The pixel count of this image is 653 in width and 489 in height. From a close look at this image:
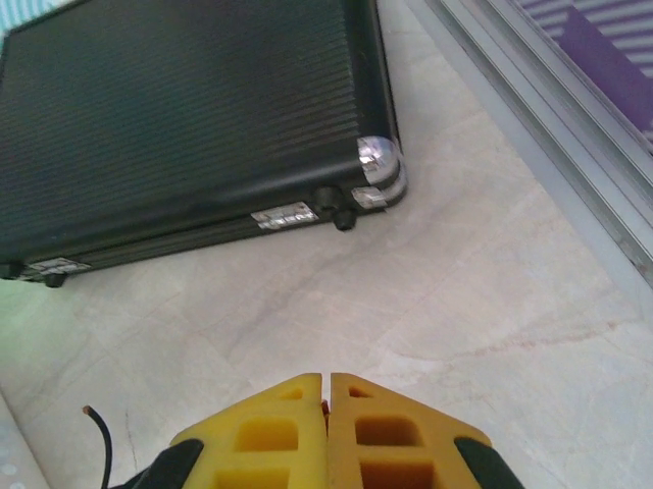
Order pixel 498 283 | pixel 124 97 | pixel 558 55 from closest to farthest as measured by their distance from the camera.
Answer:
pixel 498 283 < pixel 124 97 < pixel 558 55

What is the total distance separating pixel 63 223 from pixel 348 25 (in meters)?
0.200

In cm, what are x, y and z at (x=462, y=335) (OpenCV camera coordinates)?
(7.4, 4.7, 20.9)

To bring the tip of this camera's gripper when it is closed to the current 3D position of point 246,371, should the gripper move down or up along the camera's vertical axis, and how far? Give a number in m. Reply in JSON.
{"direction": "down", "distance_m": 0.041}

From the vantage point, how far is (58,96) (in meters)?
0.274

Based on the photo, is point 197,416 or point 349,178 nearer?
point 349,178

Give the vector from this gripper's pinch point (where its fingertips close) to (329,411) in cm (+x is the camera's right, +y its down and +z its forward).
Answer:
(0.0, -0.5, -2.1)

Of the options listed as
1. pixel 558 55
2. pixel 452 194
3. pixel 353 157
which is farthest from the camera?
pixel 558 55

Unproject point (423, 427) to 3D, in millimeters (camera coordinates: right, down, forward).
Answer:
(17, 30, 66)

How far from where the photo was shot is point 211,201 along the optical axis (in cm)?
20.9

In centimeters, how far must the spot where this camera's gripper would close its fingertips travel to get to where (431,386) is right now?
13.3

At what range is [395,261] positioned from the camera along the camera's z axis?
0.231m

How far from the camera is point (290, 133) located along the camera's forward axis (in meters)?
0.199

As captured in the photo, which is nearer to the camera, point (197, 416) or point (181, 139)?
point (181, 139)

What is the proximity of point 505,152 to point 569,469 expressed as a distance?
0.161 meters

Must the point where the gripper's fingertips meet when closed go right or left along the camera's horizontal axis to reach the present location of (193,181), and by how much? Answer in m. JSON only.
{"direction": "left", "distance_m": 0.070}

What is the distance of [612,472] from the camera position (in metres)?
0.174

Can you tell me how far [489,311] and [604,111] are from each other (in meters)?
0.161

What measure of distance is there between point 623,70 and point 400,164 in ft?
0.534

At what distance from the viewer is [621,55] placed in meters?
0.234

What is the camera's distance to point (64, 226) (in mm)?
239

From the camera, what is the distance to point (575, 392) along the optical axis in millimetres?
186

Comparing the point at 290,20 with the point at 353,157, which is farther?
the point at 290,20

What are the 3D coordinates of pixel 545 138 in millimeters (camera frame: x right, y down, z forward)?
(134, -65, 239)

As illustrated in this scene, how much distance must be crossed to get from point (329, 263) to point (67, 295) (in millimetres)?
215

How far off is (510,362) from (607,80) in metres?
0.195

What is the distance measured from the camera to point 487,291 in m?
0.210
